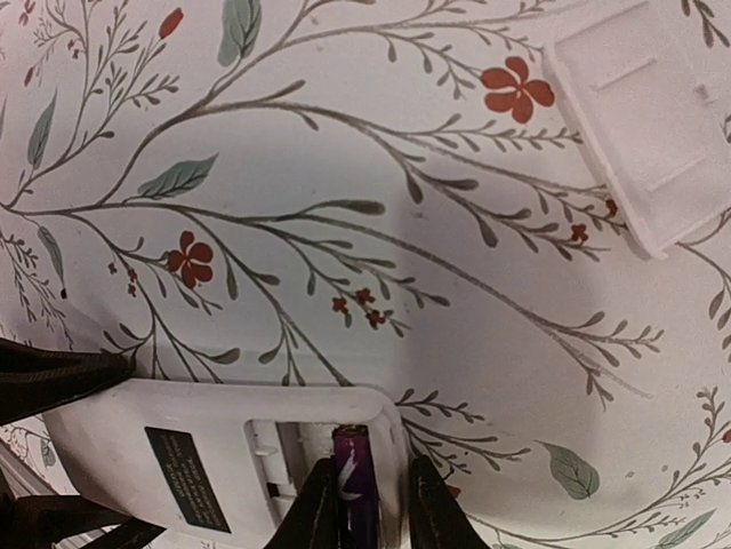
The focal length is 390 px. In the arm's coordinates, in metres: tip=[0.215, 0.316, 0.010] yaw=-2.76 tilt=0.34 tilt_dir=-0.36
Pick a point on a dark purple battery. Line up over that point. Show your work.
Dark purple battery: at (356, 480)
Going straight down, the gripper lands at: (372, 472)
Gap right in the picture ≈ -0.001 m
Gap up in the picture ≈ 0.008 m (measured parallel to the ground, though from here the point appears below the landing spot)
Picture right, in the arm's axes = (cos(yaw), sin(yaw)) = (cos(-2.76), sin(-2.76)) = (-0.928, -0.372)
Picture up, in the arm's axes = (-sin(yaw), cos(yaw)) = (0.372, -0.928)
Move = gap right × picture right + gap up × picture up = -0.001 × (-0.928, -0.372) + 0.008 × (0.372, -0.928) = (0.004, -0.007) m
New position = tip + move = (0.215, 0.316) + (0.004, -0.007) = (0.219, 0.309) m
Length of the move = √(0.004² + (-0.007)²) = 0.008 m
Lined up to begin with (within 0.02 m)? 0.008 < 0.02, so yes
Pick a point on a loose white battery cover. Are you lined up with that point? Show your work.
Loose white battery cover: at (645, 114)
Going straight down, the gripper lands at: (372, 472)
Gap right in the picture ≈ 0.059 m
Gap up in the picture ≈ 0.088 m
Picture right, in the arm's axes = (cos(yaw), sin(yaw)) = (cos(-2.76), sin(-2.76)) = (-0.928, -0.372)
Picture up, in the arm's axes = (-sin(yaw), cos(yaw)) = (0.372, -0.928)
Move = gap right × picture right + gap up × picture up = 0.059 × (-0.928, -0.372) + 0.088 × (0.372, -0.928) = (-0.022, -0.104) m
New position = tip + move = (0.215, 0.316) + (-0.022, -0.104) = (0.193, 0.212) m
Length of the move = √((-0.022)² + (-0.104)²) = 0.106 m
Lined up (within 0.02 m)? 0.106 ≥ 0.02, so no
